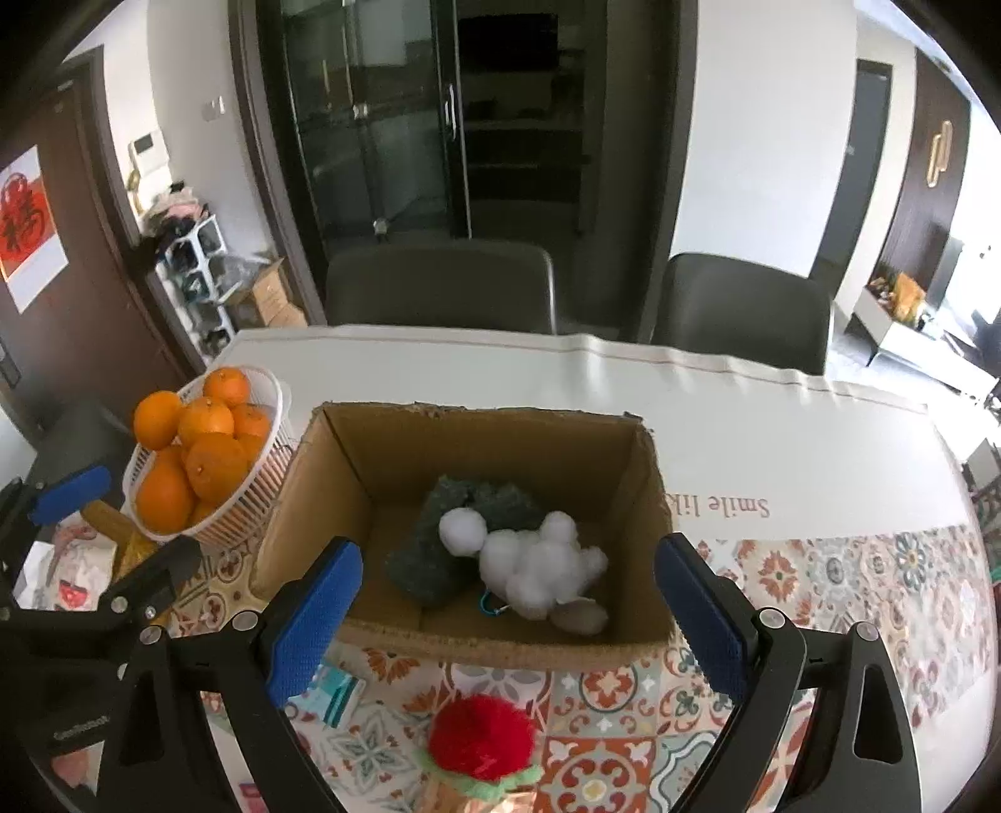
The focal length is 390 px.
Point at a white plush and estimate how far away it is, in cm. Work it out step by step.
Location: (460, 529)
Endpoints: (438, 531), (487, 531)
Span in pixels = 487 − 438 = 49 px
True span ≈ 3.5 cm
Distance from the camera = focal length × true span / span in pixels = 390 × 3.5 / 49 = 27.9 cm
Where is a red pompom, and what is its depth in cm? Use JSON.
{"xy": [481, 738], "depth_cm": 19.1}
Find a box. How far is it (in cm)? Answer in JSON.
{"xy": [255, 306], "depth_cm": 133.6}
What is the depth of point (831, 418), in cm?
43.1
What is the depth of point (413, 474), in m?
0.309
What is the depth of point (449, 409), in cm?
25.3
